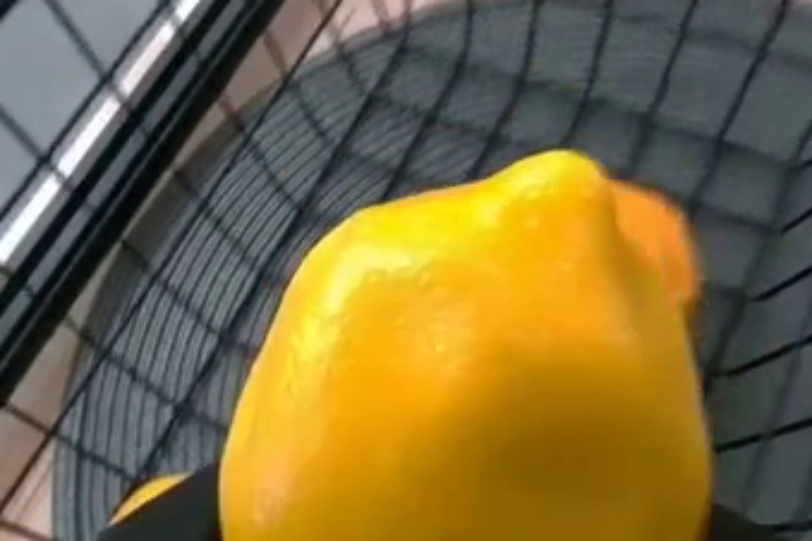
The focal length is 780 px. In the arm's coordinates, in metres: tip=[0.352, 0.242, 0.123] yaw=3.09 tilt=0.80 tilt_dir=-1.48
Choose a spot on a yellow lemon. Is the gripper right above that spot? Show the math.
Yellow lemon: pixel (468, 451)
Where the gripper would land: (436, 484)
Offset right in the picture ≈ 0.005 m
Offset up in the picture ≈ -0.009 m (measured in the arm's xy plane; from this camera angle, the point appears above the landing spot)
Picture right, in the arm's axes = (cos(yaw), sin(yaw)) = (cos(3.09), sin(3.09)) = (-0.999, 0.052)
Picture up, in the arm's axes = (-sin(yaw), cos(yaw)) = (-0.052, -0.999)
Move = offset right × picture right + offset up × picture up = 0.005 × (-0.999, 0.052) + (-0.009) × (-0.052, -0.999) = (-0.005, 0.009) m
New position = tip + move = (0.352, 0.242) + (-0.005, 0.009) = (0.347, 0.251) m
Length of the move = √((-0.005)² + 0.009²) = 0.010 m
Lined up (within 0.02 m)? 0.010 < 0.02, so yes
